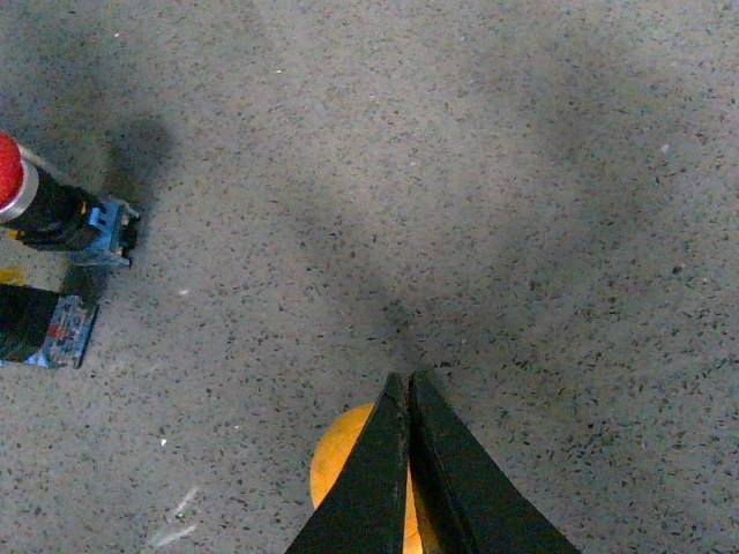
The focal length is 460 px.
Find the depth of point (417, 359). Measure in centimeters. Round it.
The depth of point (417, 359) is 21 cm.
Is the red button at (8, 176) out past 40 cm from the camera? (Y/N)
N.
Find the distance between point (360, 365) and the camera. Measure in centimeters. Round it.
Point (360, 365) appears at a camera distance of 21 cm.
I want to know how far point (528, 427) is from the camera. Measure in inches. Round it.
The range from the camera to point (528, 427) is 7 in.
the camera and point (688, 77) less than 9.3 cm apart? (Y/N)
N.
